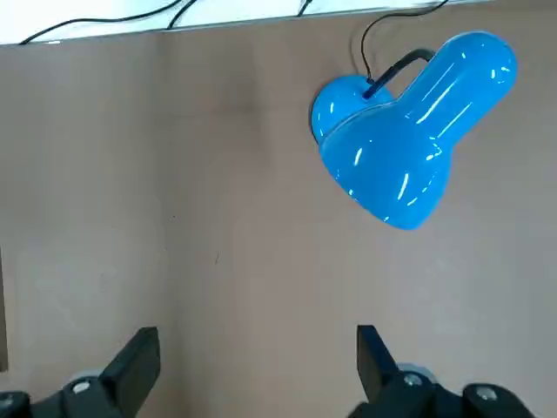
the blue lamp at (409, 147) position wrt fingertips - 96mm right, then 88mm up, then 83mm forward
